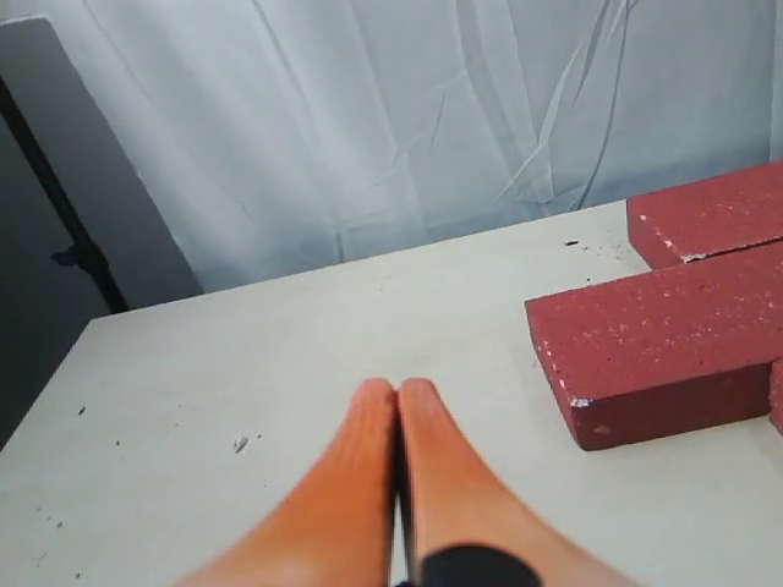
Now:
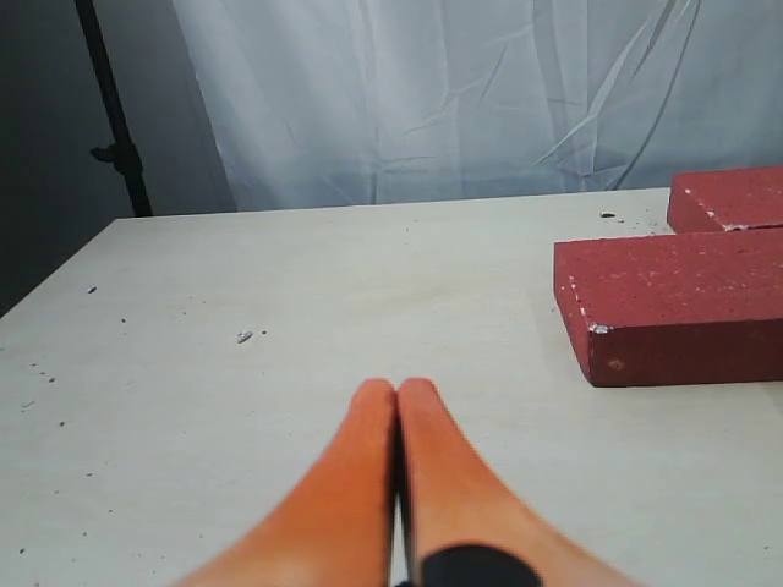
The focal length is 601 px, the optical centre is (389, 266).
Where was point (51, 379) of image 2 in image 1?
[59, 524]
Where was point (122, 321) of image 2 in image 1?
[117, 443]
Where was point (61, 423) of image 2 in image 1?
[77, 575]
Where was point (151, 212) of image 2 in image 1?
[126, 305]
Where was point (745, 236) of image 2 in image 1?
[704, 267]
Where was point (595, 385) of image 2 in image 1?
[586, 450]
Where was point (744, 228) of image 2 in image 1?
[702, 257]
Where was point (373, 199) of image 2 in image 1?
[342, 258]
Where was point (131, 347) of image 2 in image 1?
[130, 475]
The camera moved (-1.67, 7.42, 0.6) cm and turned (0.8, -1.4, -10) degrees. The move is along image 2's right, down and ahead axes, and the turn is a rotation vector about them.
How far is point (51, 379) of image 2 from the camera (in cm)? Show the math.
Match in image 1: (59, 524)
Lens distortion: small
Corrected for the turn = (59, 524) rotated by (-0.8, 1.4, 10) degrees = (36, 471)
Disparity in y = 471 − 379 = 92 px
Pixels from centre = 471 − 266 = 205 px
Depth = (focal length × move down − pixels from centre × move ahead) / disparity = (601 × 7.42 − 205 × 0.6) / 92 = (4459.42 − 123) / 92 = 4336.42 / 92 = 47.1 cm
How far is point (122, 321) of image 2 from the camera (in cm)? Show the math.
Match in image 1: (117, 443)
Lens distortion: small
Corrected for the turn = (117, 443) rotated by (-0.8, 1.4, 10) degrees = (107, 402)
Disparity in y = 402 − 321 = 81 px
Pixels from centre = 402 − 266 = 136 px
Depth = (focal length × move down − pixels from centre × move ahead) / disparity = (601 × 7.42 − 136 × 0.6) / 81 = (4459.42 − 81.6) / 81 = 4377.82 / 81 = 54.0 cm
